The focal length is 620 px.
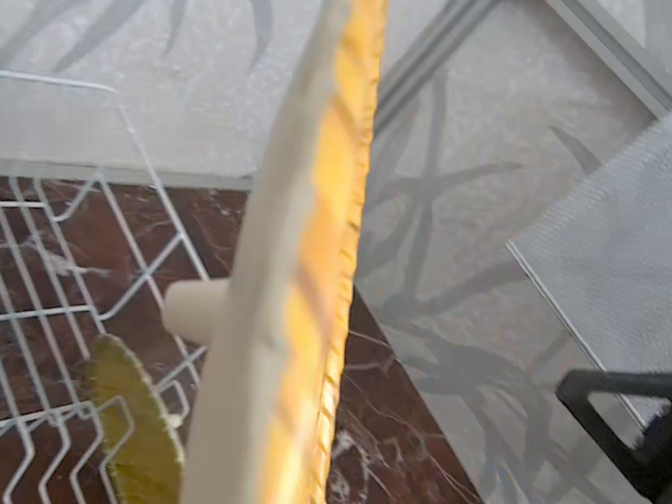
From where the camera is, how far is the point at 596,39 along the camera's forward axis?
76.6 cm

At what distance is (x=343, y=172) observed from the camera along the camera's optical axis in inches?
2.74

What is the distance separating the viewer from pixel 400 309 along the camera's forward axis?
92.9cm

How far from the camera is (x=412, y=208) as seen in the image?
0.919 metres

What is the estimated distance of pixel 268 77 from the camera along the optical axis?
30.19 inches

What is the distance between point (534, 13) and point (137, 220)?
0.519 metres

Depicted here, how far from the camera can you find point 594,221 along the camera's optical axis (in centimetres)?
73.1

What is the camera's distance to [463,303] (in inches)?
34.65

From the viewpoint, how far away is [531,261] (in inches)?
28.28

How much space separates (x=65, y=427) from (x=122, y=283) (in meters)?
0.168

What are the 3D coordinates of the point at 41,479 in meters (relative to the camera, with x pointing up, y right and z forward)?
(-0.154, -0.211, 0.402)

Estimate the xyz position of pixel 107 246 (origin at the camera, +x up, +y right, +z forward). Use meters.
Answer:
(0.007, -0.230, 0.593)

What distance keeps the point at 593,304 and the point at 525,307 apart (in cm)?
10.8

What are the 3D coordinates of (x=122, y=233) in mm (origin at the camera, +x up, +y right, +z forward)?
(19, -223, 619)

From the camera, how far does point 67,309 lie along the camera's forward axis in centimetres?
50.6
